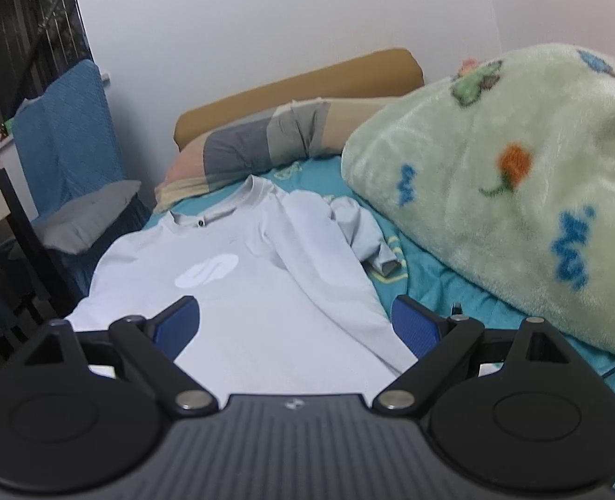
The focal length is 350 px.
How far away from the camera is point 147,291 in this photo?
1.443 feet

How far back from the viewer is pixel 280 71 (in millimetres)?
1038

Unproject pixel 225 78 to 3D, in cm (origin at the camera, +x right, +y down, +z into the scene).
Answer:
(-28.2, -58.3, 105.6)

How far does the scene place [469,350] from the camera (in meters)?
0.077

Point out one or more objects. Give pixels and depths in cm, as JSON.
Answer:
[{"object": "shirt", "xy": [253, 302], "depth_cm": 36.3}, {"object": "headboard", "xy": [290, 92], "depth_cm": 96.6}, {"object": "bed sheet", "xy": [443, 283], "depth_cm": 35.4}]

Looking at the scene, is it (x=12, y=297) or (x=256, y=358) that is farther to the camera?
(x=12, y=297)

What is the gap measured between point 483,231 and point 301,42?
968mm

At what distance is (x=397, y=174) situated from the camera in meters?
0.405

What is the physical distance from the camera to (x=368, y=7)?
906 mm

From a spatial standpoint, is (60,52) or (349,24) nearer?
(349,24)

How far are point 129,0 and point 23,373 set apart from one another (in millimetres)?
1396

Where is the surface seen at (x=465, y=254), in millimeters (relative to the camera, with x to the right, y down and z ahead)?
(160, 7, 325)

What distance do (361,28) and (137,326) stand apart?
1151 mm

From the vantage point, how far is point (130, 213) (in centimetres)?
103.4

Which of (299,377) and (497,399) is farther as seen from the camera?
(299,377)

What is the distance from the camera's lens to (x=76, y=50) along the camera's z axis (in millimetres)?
1056

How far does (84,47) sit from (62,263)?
2.961 feet

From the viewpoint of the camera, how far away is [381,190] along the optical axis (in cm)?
43.8
